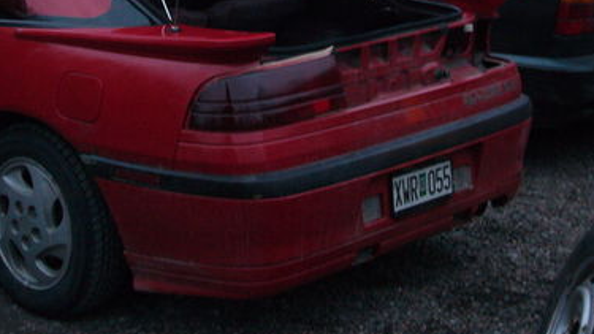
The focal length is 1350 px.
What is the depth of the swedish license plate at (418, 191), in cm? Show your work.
Endpoints: (391, 196), (453, 176)
Actual size ~ 20.3 cm
Apparent size = sqrt((453 - 391)**2 + (196 - 176)**2) = 65 px
Distance = focal length * actual size / apparent size = 1350 * 20.3 / 65 = 421.6 cm
